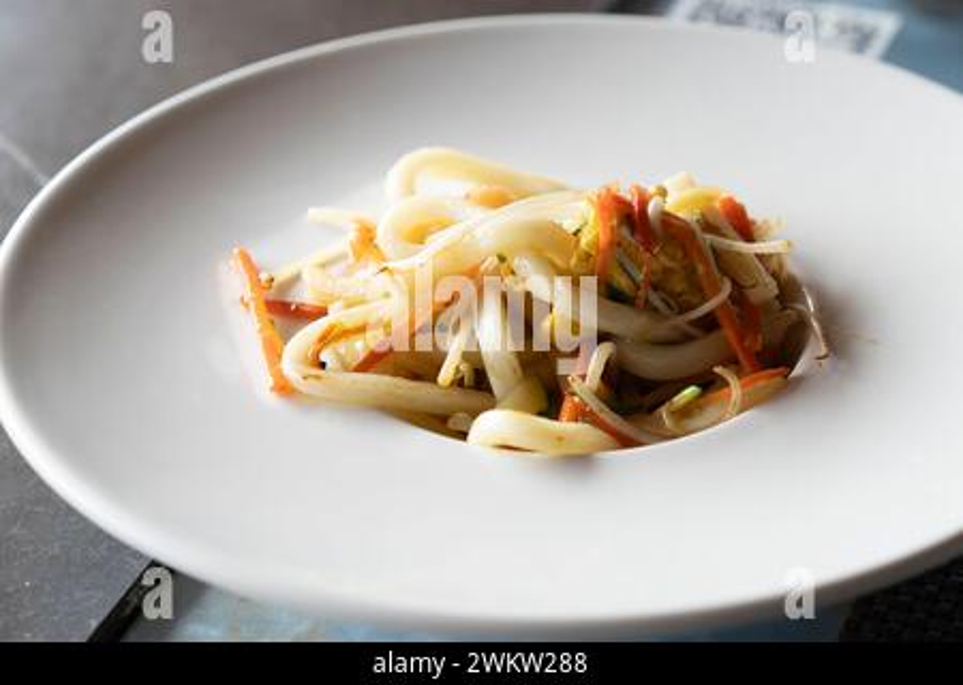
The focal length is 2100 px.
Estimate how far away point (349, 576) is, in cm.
44.6
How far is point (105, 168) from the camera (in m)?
0.570
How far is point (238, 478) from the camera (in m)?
0.478
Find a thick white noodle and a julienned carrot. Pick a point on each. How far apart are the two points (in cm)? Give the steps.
Thick white noodle: pixel (503, 234), depth ≈ 53.5 cm
Julienned carrot: pixel (711, 290), depth ≈ 53.9 cm
Offset in the image plane ≈ 5.5 cm
Depth offset = 53.9 − 53.5 = 0.4 cm
Total distance = √(offset in the image plane² + depth offset²) = √(5.5² + 0.4²) = 5.5 cm
